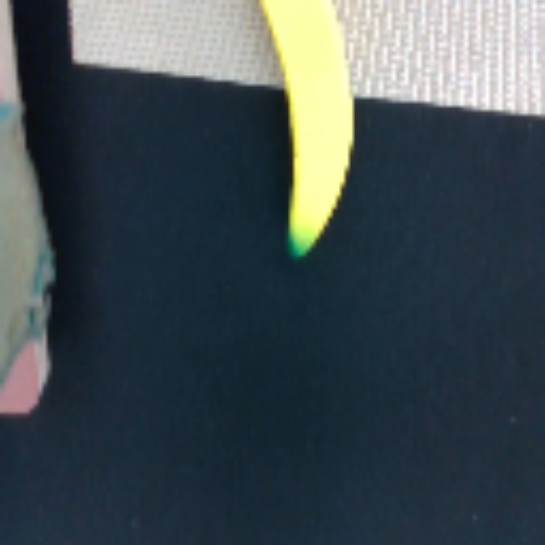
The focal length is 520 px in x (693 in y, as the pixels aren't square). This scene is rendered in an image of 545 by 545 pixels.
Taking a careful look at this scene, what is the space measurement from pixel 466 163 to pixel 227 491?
148mm

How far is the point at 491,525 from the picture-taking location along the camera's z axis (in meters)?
0.240

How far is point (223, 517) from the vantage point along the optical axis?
24.2 cm

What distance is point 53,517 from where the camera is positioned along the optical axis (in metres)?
0.243

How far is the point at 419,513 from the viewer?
0.240 m

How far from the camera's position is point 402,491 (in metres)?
0.238

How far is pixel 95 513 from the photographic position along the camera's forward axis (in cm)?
24.3

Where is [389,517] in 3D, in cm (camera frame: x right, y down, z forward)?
(5.4, 8.3, 24.1)

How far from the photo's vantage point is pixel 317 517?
0.241 metres

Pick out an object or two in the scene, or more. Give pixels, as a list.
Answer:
- banana (308, 129)
- placemat (427, 53)

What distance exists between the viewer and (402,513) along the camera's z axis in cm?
24.0

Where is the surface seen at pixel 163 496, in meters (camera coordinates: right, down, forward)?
(-0.049, 0.075, 0.240)
